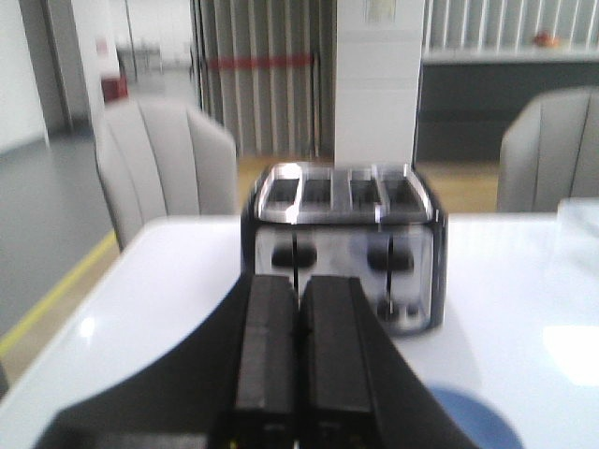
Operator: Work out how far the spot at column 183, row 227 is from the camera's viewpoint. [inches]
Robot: About 37.5 in
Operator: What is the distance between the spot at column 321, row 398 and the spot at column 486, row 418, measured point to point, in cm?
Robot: About 43.2 cm
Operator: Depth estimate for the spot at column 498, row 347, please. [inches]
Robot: About 23.1 in
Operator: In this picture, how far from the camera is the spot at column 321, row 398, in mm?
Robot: About 71 mm
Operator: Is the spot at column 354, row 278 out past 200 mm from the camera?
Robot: Nope
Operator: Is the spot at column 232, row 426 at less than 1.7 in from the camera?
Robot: Nope
